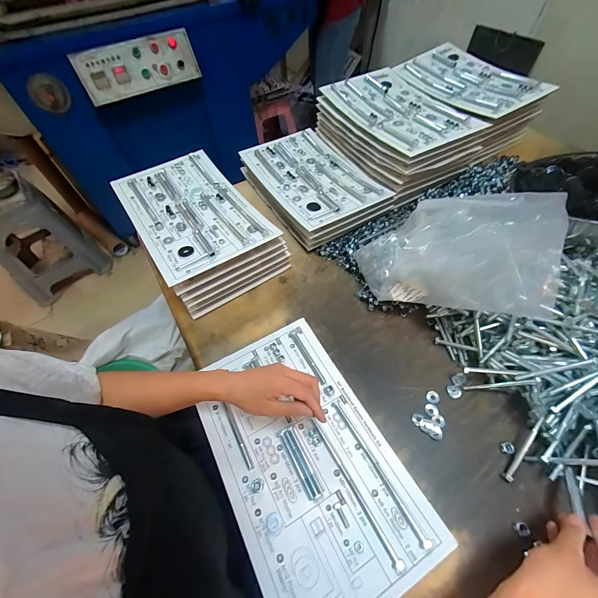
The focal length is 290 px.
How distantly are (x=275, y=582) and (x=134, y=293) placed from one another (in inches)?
69.08

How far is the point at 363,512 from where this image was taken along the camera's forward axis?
0.399 meters

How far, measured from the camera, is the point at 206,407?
1.593 feet

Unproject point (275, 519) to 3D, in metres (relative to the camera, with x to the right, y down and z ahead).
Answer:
(-0.033, 0.305, 0.399)

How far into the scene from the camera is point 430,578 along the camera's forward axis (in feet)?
1.195

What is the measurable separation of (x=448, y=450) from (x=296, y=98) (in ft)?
8.369

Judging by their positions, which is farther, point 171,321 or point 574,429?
point 171,321

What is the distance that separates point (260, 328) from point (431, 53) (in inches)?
42.04

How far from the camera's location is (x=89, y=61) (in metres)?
1.100

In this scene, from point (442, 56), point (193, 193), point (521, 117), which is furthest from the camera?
point (442, 56)

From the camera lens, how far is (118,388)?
401 mm

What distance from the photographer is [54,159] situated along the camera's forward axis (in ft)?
5.298

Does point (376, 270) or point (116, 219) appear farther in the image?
point (116, 219)

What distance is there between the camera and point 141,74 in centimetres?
119.3

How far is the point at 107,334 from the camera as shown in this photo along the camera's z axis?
1.120 metres

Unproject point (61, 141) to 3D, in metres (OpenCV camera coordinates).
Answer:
(-1.093, -0.723, 1.330)

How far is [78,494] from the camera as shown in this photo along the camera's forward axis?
20.9 cm

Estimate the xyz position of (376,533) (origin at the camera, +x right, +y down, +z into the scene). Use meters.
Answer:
(0.103, 0.311, 0.383)

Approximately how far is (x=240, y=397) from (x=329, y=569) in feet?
0.792

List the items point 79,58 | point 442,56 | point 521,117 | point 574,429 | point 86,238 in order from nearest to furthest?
point 574,429 → point 521,117 → point 442,56 → point 79,58 → point 86,238

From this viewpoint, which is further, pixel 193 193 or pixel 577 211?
pixel 193 193

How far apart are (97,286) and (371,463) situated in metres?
1.858

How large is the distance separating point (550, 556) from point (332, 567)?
0.243m
